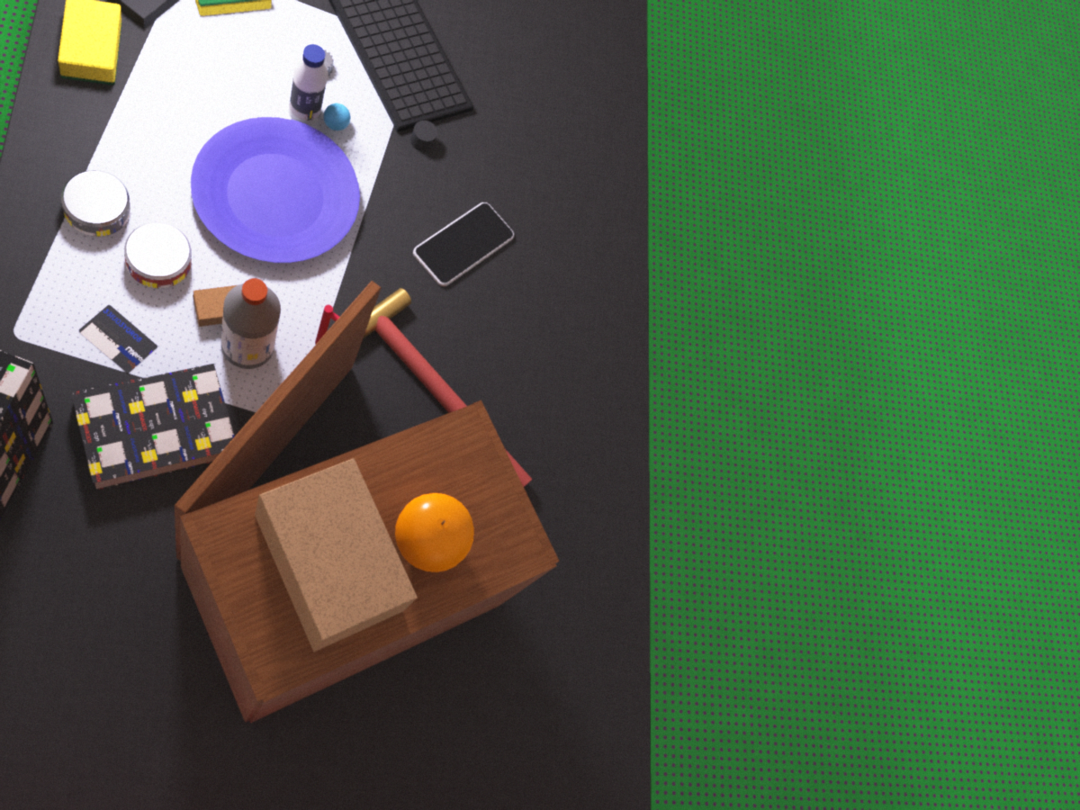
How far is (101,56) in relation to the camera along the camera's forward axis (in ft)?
5.08

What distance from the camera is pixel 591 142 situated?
178.7cm

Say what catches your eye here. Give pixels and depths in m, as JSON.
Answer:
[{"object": "sponge", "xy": [90, 41], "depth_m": 1.552}, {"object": "bottle", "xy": [309, 85], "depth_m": 1.559}]

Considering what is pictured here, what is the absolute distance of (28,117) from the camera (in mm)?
1532

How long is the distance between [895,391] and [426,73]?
4.705 ft

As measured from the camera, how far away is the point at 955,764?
7.690 feet

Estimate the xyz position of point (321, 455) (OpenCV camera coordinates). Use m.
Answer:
(-0.290, 0.067, 1.489)

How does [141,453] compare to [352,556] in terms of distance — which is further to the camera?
[141,453]

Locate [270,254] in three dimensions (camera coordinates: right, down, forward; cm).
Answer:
(-37.1, -20.8, 154.5)

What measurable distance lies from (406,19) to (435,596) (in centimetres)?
97.3

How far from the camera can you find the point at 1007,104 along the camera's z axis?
10.022 feet

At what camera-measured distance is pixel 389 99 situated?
169.0cm

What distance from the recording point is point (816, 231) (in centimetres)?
271.7

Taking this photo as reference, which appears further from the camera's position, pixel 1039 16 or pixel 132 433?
pixel 1039 16

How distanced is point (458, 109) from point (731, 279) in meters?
1.06

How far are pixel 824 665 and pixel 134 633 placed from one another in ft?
4.88

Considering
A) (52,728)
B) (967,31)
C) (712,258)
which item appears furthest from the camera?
(967,31)

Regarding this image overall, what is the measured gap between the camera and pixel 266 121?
1610 mm
